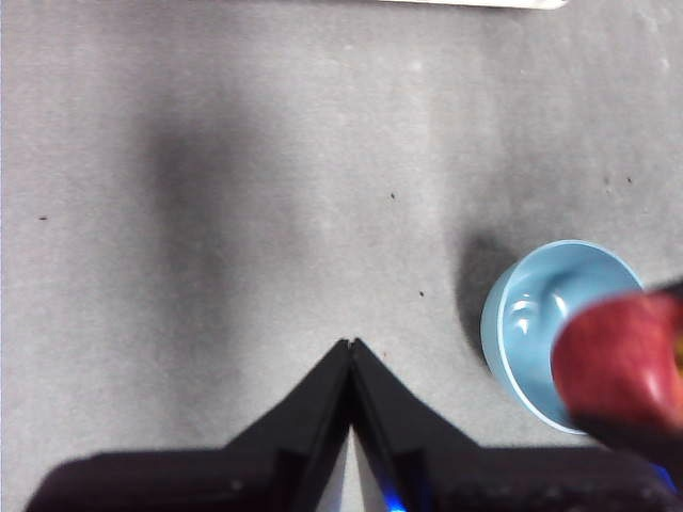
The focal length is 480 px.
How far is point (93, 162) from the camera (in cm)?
29.5
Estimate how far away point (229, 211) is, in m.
0.312
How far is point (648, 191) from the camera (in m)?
0.415
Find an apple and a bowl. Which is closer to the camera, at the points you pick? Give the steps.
Apple: at (617, 352), depth: about 22.4 cm
Bowl: at (566, 276), depth: about 34.9 cm
Compare the depths: 22.4 < 34.9
Closer to the camera: apple
